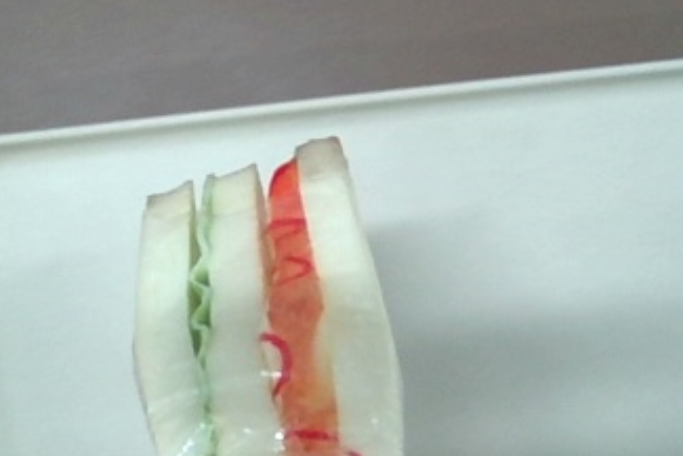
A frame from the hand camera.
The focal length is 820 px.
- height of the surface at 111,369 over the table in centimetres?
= 0.0
